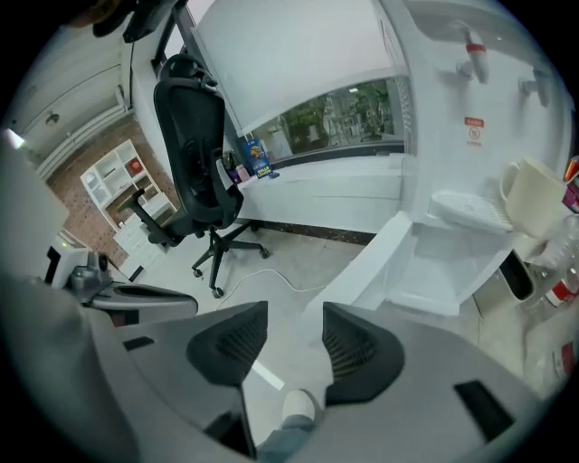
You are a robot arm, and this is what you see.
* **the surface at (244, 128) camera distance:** 95.6 centimetres
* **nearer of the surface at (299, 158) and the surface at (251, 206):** The surface at (299, 158)
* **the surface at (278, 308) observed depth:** 58.7 centimetres
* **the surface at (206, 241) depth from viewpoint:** 140.7 centimetres
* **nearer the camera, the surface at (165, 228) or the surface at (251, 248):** The surface at (165, 228)
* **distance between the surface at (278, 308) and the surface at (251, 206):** 75.5 centimetres
